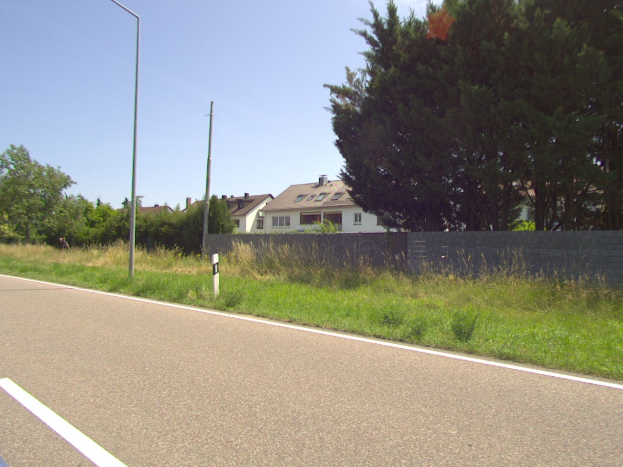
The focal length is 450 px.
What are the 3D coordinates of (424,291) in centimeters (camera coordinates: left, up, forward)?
(-269, -134, 1052)

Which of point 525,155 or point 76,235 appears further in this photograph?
point 76,235

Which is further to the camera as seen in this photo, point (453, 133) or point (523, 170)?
point (453, 133)

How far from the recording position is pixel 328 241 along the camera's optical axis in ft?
72.0

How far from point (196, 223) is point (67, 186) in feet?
79.8

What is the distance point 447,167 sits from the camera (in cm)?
1469

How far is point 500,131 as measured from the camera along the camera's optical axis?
42.3ft

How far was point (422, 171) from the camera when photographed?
1584 cm

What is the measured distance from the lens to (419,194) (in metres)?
15.7

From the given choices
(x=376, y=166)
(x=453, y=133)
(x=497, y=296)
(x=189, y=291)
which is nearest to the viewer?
(x=497, y=296)

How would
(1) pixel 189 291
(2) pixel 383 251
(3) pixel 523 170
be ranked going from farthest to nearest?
(2) pixel 383 251
(3) pixel 523 170
(1) pixel 189 291

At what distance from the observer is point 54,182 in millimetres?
45895

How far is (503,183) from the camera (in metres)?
13.7

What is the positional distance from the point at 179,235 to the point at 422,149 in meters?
21.0

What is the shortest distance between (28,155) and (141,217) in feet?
57.6

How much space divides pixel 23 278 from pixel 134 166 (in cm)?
751

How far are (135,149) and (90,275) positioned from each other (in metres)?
6.12

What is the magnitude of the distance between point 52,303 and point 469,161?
1333 cm

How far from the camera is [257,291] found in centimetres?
1202

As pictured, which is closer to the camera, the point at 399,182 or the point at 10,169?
the point at 399,182

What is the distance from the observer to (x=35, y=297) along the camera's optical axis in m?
11.9

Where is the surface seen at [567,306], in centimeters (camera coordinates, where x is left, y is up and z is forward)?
(-487, -134, 831)

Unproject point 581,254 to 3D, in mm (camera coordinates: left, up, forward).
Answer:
(-8908, -679, 14310)
